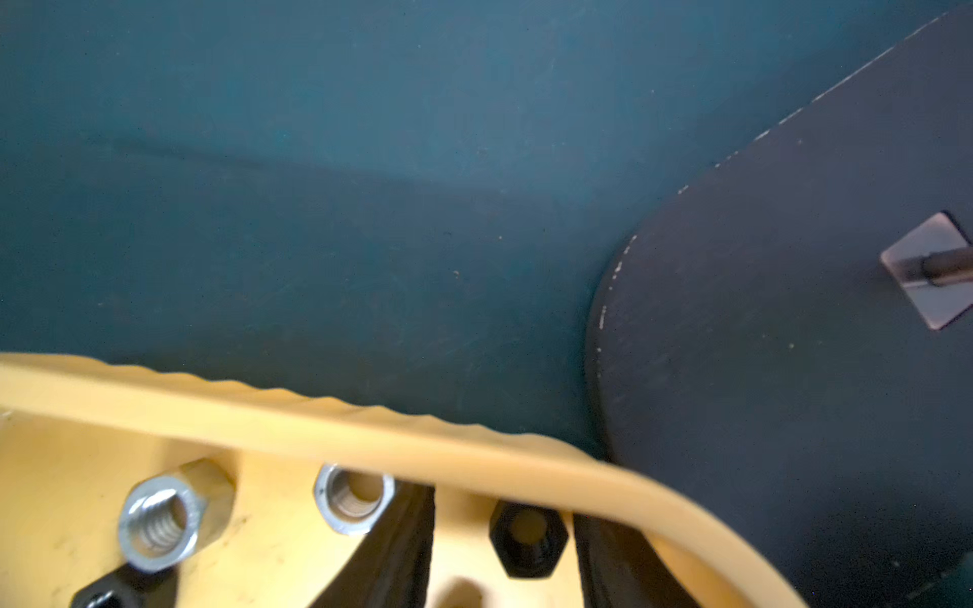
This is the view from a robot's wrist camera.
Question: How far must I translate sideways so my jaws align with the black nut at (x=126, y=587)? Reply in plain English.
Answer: Probably 10.2 centimetres left.

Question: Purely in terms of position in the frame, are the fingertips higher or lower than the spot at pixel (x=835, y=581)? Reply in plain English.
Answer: The fingertips are higher in the frame.

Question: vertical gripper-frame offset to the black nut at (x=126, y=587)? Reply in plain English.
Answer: Target offset 2.1 centimetres down.

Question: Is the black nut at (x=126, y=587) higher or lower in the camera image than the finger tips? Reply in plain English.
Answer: In the camera image, the black nut at (x=126, y=587) appears lower than the finger tips.

